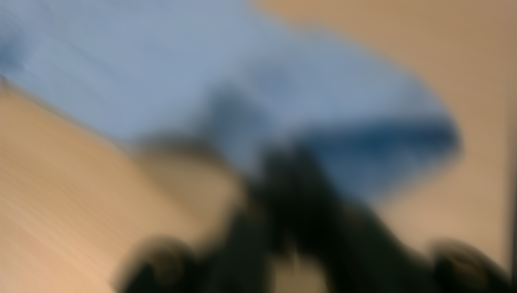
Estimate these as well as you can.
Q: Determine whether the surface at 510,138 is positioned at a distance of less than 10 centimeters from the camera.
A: no
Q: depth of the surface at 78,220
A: ~13.0 centimeters
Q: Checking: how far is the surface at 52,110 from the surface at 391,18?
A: ~27.1 centimeters
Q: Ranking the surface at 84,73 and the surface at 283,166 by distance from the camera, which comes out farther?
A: the surface at 84,73
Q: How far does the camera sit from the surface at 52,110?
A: ~16.3 centimeters
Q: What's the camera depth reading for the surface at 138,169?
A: ~14.5 centimeters
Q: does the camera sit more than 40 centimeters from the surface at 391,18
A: no
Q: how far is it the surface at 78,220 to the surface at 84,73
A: ~10.2 centimeters
